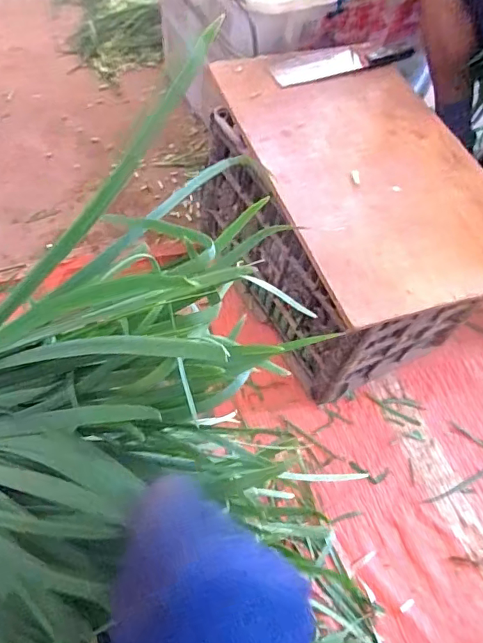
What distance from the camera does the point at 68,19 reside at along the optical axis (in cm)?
136.9

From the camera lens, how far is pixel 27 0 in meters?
1.42

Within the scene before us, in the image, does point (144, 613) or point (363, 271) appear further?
point (363, 271)

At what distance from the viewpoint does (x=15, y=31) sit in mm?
1334

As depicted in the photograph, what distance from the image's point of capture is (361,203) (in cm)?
75.3

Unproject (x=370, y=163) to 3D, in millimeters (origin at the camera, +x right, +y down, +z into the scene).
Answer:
(187, -230, 802)

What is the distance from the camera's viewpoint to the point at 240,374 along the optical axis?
0.950 feet

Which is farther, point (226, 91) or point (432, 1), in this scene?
point (432, 1)

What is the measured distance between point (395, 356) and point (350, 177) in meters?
0.32

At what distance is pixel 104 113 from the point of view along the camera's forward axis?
3.864 ft

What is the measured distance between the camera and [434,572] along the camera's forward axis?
736mm

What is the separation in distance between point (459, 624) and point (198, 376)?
26.21 inches

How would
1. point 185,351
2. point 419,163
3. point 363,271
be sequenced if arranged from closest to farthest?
1. point 185,351
2. point 363,271
3. point 419,163

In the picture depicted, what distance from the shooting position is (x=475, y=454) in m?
0.86

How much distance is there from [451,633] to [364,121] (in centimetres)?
77.8

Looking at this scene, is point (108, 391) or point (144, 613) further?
point (108, 391)

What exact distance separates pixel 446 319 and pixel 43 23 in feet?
4.19

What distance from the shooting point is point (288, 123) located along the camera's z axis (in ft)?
2.69

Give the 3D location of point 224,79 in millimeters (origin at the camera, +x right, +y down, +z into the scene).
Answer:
(-35, -400, 891)

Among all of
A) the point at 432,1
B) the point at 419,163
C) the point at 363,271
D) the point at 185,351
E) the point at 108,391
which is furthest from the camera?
the point at 432,1

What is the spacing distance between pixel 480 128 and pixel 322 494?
0.76m

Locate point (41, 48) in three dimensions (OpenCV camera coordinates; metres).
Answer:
(-0.524, -0.696, 1.325)

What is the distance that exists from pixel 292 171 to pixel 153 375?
1.883 ft
